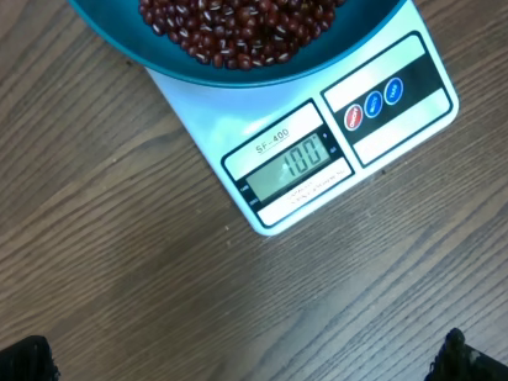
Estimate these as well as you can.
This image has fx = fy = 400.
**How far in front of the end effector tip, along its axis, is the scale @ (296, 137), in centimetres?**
Looking down the gripper's axis, the fingertips are behind the scale @ (296, 137) by 17.5 centimetres.

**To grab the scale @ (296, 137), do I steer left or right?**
With the gripper as reference, the scale @ (296, 137) sits to the right.

